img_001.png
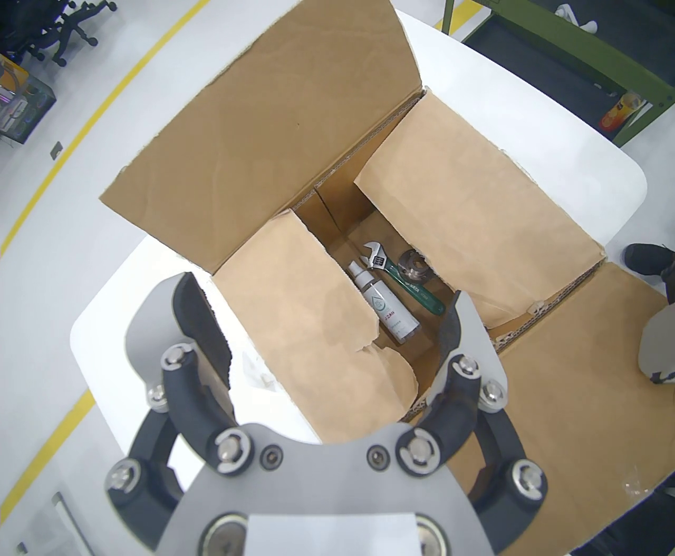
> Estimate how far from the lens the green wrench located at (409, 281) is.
37.7 cm.
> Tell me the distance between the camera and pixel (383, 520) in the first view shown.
4.7 cm.
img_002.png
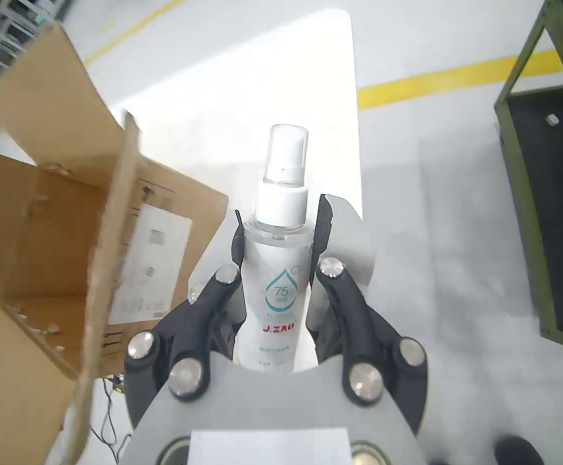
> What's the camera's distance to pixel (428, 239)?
77.9 cm.
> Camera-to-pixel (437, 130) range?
80.6 cm.
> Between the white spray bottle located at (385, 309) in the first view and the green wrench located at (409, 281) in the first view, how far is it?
6.0 cm.
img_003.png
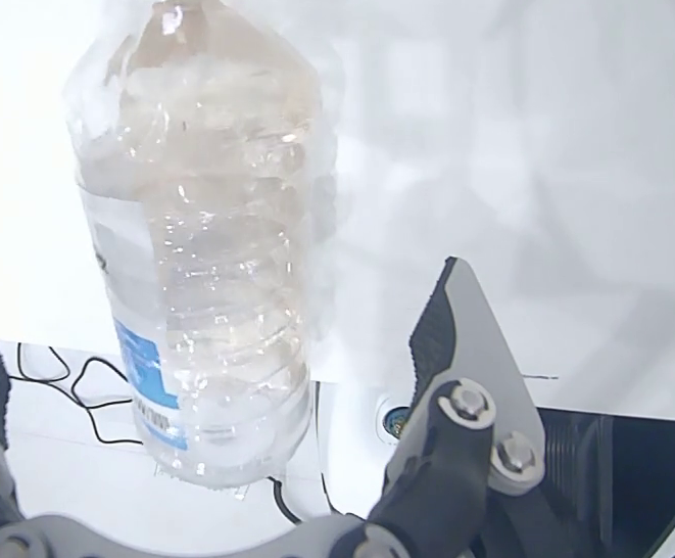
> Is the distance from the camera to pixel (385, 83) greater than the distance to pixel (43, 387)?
No.
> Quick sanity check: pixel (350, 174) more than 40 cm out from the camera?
No.
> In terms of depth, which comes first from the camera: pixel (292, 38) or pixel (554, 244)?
Pixel (292, 38).
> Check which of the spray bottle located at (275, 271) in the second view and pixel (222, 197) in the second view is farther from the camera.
Pixel (222, 197) in the second view.
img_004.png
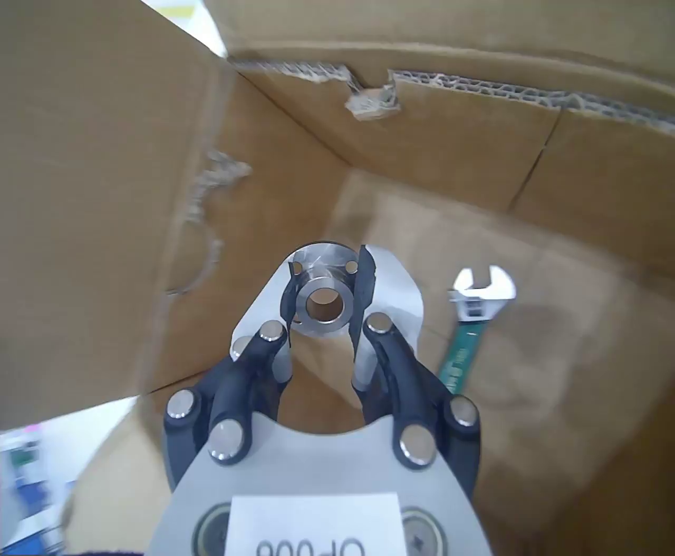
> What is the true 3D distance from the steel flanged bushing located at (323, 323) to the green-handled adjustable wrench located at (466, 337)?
13.5 cm.
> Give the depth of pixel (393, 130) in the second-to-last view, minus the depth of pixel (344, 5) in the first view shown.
-4.2 cm.
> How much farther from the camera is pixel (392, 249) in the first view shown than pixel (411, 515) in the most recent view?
35.1 cm.
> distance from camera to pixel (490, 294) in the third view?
20.2 cm.
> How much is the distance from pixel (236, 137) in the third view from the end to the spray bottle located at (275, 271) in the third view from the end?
34.2 cm.
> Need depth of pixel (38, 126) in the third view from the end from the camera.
28.7 cm.
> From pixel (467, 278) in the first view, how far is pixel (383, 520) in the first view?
24.7 cm.
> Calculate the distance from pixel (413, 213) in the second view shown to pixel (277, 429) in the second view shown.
88.9 cm.
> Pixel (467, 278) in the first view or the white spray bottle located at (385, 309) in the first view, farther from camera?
The white spray bottle located at (385, 309) in the first view.
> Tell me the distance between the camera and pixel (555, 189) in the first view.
35.4 cm.
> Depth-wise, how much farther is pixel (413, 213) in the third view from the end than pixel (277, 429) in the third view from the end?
75.6 cm.
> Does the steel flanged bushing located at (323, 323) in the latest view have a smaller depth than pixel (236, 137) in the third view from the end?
Yes.
